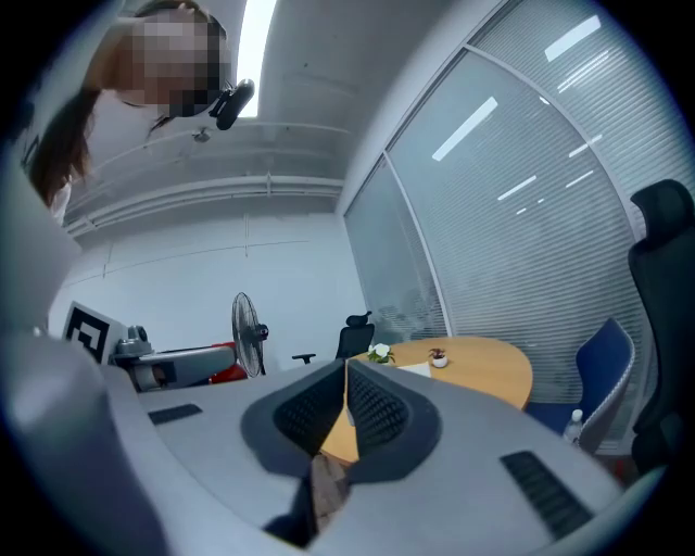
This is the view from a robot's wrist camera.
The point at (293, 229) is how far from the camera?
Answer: The z-distance from the camera to the point at (293, 229) is 218.6 centimetres.
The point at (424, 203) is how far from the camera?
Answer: The z-distance from the camera to the point at (424, 203) is 105.4 centimetres.
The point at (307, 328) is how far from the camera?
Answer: The z-distance from the camera to the point at (307, 328) is 189.3 centimetres.
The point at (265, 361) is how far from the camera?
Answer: The z-distance from the camera to the point at (265, 361) is 164.7 centimetres.
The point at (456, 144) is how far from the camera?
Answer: The z-distance from the camera to the point at (456, 144) is 71.4 centimetres.
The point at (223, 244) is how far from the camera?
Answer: The z-distance from the camera to the point at (223, 244) is 180.8 centimetres.
